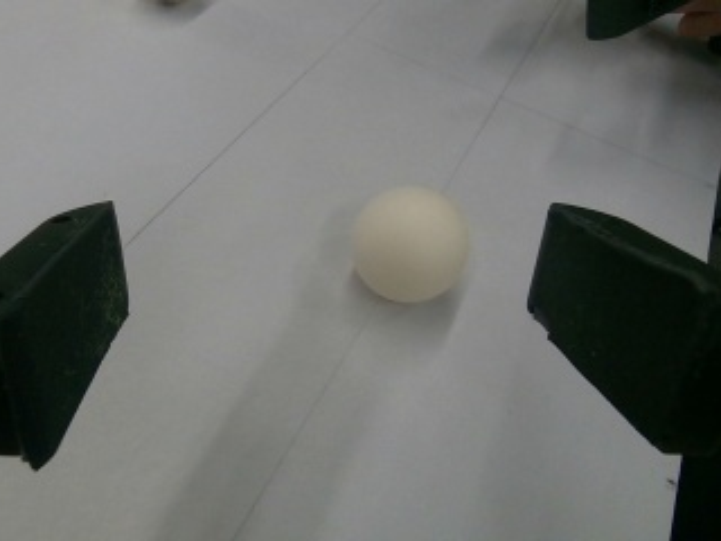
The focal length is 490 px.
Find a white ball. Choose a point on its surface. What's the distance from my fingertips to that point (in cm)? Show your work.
Where the fingertips would meet: pixel (318, 248), depth ≈ 10.8 cm
White ball: pixel (411, 242), depth ≈ 15.5 cm
Forward = object depth − fingertip depth = 15.5 − 10.8 = 4.7 cm
Right of the fingertips ≈ 3.2 cm
Down from the fingertips ≈ -0.4 cm
Straight-line distance = √(forward² + right² + down²) = √(4.7² + 3.2² + (-0.4)²) = 5.7 cm
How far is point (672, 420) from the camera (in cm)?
6.9
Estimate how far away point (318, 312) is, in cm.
17.6
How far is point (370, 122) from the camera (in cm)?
23.6
